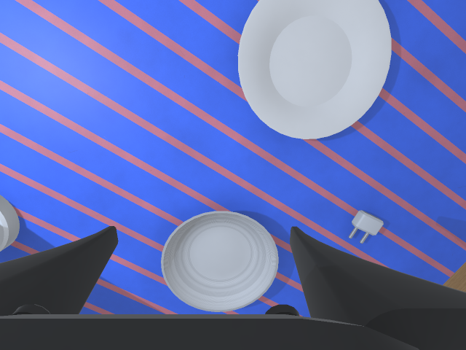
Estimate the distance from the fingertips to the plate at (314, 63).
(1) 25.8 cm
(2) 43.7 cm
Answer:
1
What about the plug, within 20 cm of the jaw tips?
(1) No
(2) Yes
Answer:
1
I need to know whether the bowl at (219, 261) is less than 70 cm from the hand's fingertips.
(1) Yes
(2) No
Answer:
1
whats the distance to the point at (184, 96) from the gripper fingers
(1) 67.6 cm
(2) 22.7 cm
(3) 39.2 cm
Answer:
2
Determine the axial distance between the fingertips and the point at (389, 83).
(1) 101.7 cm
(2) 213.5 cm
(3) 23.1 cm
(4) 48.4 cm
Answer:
3
